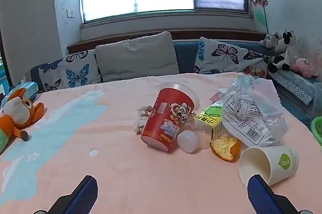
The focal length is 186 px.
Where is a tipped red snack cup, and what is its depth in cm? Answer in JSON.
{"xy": [167, 120], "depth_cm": 32.4}
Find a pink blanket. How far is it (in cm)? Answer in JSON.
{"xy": [111, 191], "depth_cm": 27.1}
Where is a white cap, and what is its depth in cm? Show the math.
Location: (189, 141)
Endpoints: (181, 132), (195, 150)
Apparent size = sqrt((195 - 181)^2 + (150 - 132)^2) = 23 px
Physical size ≈ 4.2 cm
Depth = focal length * physical size / apparent size = 186 * 4.2 / 23 = 34.0 cm
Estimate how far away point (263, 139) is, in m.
0.28
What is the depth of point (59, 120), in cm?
48.9
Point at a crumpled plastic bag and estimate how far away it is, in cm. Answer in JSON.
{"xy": [255, 112], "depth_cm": 29.2}
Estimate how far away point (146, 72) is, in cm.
129.8
